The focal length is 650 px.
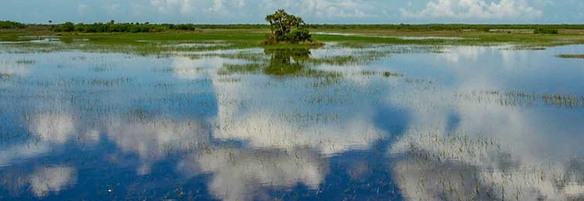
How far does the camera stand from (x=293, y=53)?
5706 centimetres

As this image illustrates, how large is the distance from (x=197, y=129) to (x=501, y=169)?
32.6ft

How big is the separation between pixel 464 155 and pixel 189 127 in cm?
914

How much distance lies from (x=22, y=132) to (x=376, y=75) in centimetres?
2107

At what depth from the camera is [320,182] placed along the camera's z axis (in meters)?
14.1

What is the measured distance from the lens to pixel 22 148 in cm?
1843

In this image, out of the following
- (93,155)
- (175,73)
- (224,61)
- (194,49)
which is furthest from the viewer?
(194,49)

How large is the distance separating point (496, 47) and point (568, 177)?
2363 inches

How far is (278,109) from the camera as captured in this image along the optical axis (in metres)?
24.5

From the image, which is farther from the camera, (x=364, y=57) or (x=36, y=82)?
(x=364, y=57)

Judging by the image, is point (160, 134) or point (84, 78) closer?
point (160, 134)

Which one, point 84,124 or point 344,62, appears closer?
point 84,124

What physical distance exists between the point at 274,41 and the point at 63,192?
61085 mm

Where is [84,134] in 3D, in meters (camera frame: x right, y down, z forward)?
(-6.19, 1.05, 20.32)

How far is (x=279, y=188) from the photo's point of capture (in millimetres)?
13704

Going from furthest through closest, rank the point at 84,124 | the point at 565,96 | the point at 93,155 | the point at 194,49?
the point at 194,49 > the point at 565,96 > the point at 84,124 > the point at 93,155

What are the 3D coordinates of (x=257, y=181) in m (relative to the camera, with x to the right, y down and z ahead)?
(-0.73, 1.78, 14.29)

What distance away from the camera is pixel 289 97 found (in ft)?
91.8

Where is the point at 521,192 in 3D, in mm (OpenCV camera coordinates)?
(4759, 1891, 12824)

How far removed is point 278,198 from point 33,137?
10009 millimetres

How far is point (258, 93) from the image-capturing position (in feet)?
96.0

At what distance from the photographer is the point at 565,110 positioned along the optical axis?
2368cm

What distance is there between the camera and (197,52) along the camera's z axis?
61.0m
